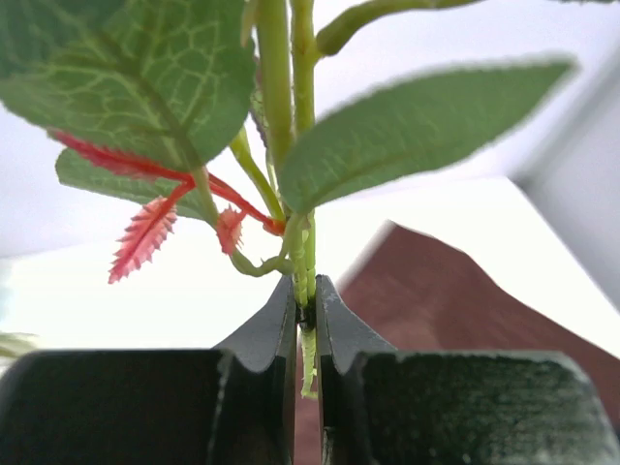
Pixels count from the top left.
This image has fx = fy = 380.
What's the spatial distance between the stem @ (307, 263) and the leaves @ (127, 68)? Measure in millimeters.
69
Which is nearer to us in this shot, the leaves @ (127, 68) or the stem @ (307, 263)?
leaves
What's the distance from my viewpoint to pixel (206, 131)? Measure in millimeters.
76
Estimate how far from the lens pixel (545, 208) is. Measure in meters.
0.915
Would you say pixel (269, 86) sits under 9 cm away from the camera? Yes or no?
yes
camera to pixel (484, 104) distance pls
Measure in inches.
2.7
